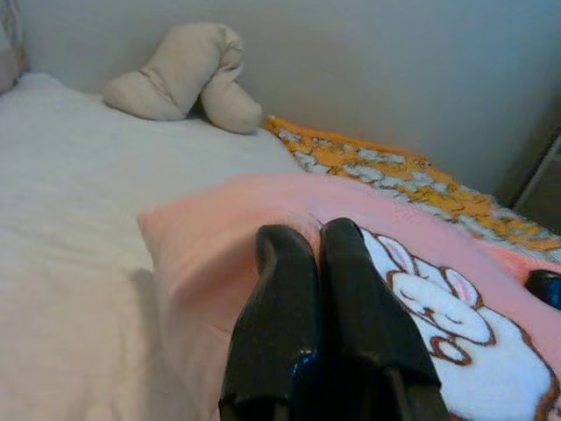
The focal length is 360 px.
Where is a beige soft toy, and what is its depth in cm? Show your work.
Pixel: (183, 74)
Opposite edges: (180, 120), (195, 23)
Apparent size = √((195 - 180)² + (120 - 23)²) = 98 px
True size ≈ 28.4 cm
Distance from the camera = focal length · true size / apparent size = 360 · 28.4 / 98 = 104.3 cm
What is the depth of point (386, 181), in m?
1.123
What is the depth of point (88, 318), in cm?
36.0
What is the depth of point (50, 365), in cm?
30.8
